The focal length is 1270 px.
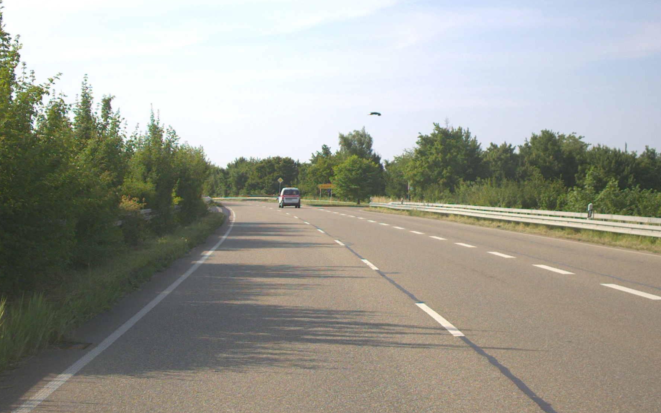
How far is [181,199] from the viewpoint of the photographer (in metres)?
40.8

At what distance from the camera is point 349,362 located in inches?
459

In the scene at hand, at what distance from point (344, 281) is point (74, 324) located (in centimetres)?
997

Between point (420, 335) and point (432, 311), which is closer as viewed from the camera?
point (420, 335)

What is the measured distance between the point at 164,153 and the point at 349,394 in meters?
27.6

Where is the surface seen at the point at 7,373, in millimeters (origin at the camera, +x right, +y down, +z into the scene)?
(-2668, 1368, 10466)

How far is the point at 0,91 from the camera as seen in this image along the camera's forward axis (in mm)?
16875

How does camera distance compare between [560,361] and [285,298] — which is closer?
[560,361]

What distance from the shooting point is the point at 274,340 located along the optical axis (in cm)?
1340

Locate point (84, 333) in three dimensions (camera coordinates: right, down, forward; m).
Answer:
(-2.63, 1.35, 13.57)

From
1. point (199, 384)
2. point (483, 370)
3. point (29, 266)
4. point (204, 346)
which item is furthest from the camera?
point (29, 266)

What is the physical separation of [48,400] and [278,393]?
1.74 m

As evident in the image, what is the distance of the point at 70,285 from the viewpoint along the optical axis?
1775 centimetres

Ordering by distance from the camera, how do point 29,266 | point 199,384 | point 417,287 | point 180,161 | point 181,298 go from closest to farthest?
point 199,384 < point 29,266 < point 181,298 < point 417,287 < point 180,161

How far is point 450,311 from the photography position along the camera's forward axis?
17.1 metres

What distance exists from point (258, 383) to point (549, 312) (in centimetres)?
765

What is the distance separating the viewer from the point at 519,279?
23.8 metres

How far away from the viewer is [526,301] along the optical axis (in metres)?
18.6

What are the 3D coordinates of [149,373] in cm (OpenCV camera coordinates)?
(-155, 143, 1090)

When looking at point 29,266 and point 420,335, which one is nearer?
point 420,335

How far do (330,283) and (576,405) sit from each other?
493 inches

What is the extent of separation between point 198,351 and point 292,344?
1.09 meters

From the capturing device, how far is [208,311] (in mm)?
16522
